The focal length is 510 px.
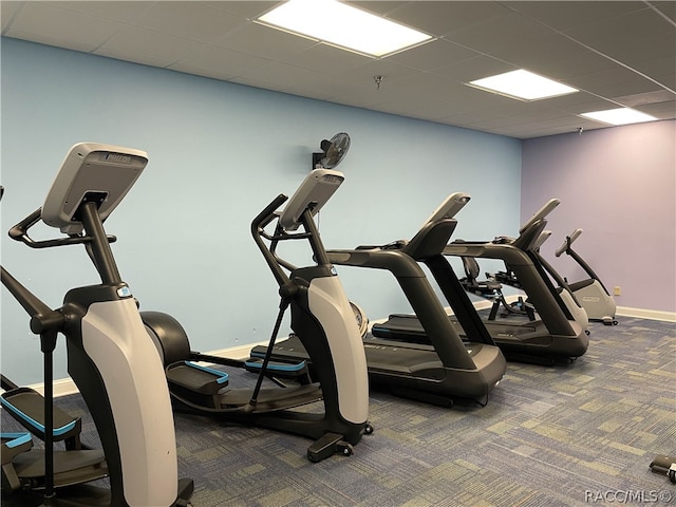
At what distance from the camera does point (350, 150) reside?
5.69 metres

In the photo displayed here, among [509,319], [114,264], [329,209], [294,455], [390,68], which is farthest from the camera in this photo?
[509,319]

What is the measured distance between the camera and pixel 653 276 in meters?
6.74

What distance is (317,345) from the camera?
9.50ft

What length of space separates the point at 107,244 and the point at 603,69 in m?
4.21

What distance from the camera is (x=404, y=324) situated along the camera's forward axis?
529 cm

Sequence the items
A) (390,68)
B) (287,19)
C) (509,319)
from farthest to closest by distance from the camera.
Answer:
(509,319) > (390,68) > (287,19)

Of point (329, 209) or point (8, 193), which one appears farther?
point (329, 209)

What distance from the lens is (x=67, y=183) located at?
73.8 inches

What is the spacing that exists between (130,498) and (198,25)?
9.19ft

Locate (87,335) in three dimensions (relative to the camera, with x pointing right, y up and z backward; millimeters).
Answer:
(-937, -306, -1903)

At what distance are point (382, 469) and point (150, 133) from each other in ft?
10.4

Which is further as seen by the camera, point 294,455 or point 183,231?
point 183,231

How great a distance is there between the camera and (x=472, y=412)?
135 inches

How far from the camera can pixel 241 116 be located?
4754mm

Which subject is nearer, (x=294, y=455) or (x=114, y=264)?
(x=114, y=264)

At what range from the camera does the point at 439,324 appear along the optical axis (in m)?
3.54

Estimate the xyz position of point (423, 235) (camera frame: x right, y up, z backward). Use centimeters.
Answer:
(59, 13, -354)

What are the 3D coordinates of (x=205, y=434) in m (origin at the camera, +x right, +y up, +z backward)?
(-0.80, -1.10, -3.09)

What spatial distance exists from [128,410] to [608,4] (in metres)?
3.34

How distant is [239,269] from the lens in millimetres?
4820

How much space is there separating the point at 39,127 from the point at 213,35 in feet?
4.71

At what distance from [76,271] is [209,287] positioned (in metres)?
1.12
